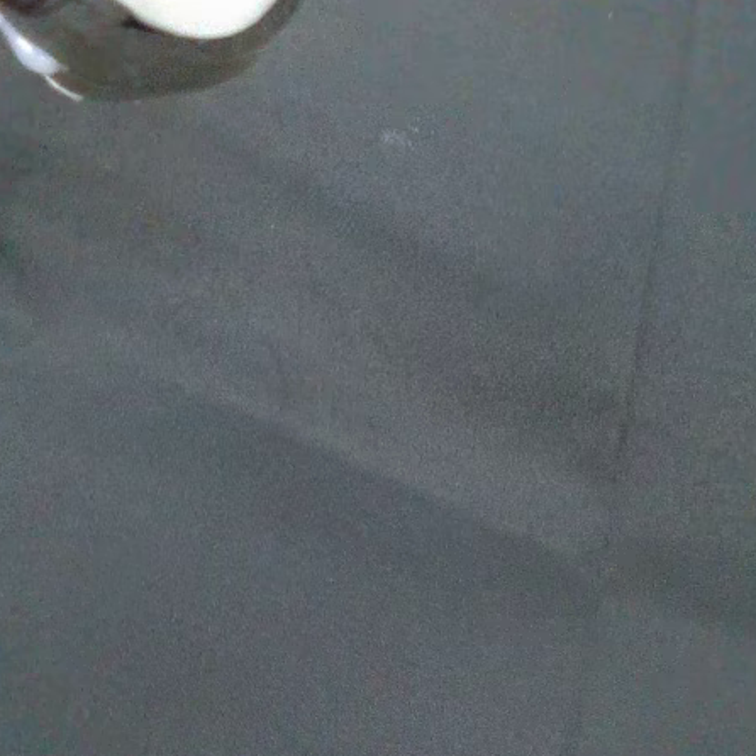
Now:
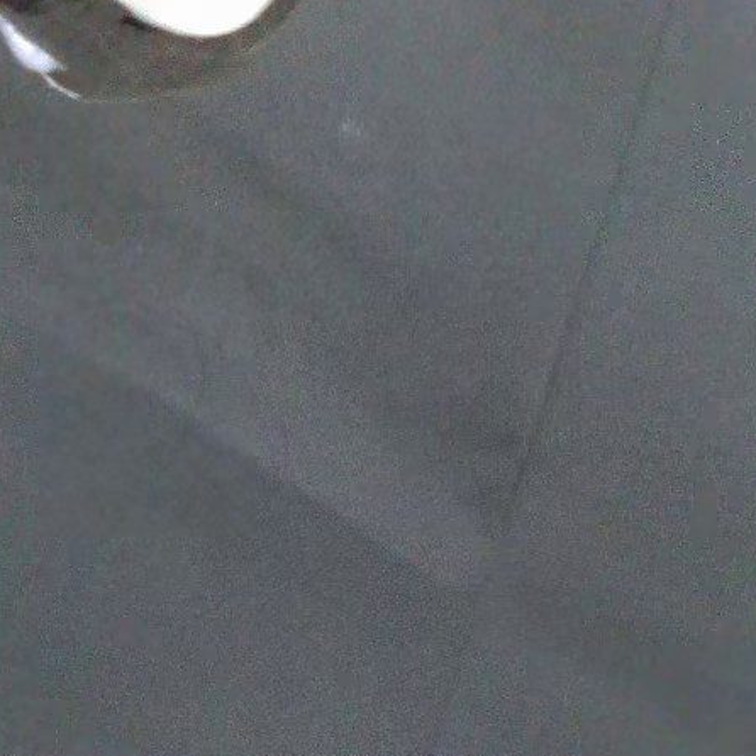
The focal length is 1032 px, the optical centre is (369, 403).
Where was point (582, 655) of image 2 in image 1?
[725, 610]
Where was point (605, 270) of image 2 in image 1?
[677, 228]
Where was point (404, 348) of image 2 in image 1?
[479, 332]
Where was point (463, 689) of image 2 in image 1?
[601, 656]
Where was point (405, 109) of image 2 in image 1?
[443, 111]
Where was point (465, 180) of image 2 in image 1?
[514, 166]
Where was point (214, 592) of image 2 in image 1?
[326, 586]
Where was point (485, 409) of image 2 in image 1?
[574, 378]
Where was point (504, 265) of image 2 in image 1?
[569, 239]
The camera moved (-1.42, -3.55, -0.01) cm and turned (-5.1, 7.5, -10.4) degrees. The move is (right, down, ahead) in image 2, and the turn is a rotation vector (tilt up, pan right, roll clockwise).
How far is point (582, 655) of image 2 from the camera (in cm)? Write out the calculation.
Same point in image 1: (725, 610)
Lens distortion: small
With the camera's turn undone = (725, 610) rotated by (5.1, -7.5, 10.4) degrees = (543, 557)
Disparity in y = 557 - 655 = -98 px
Pixels from centre = 557 - 403 = 154 px
Depth = (focal length * move down - pixels from centre * move ahead) / disparity = (1032 * (-3.55) - 154 * (-0.01)) / (-98) = (-3663.6 - (-1.54)) / (-98) = -3662.06 / (-98) = 37.4 cm
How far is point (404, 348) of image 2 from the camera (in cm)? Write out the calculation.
Same point in image 1: (479, 332)
Lens distortion: small
With the camera's turn undone = (479, 332) rotated by (5.1, -7.5, 10.4) degrees = (364, 249)
Disparity in y = 249 - 348 = -99 px
Pixels from centre = 249 - 403 = -154 px
Depth = (focal length * move down - pixels from centre * move ahead) / disparity = (1032 * (-3.55) - (-154) * (-0.01)) / (-99) = (-3663.6 - 1.54) / (-99) = -3665.14 / (-99) = 37.0 cm
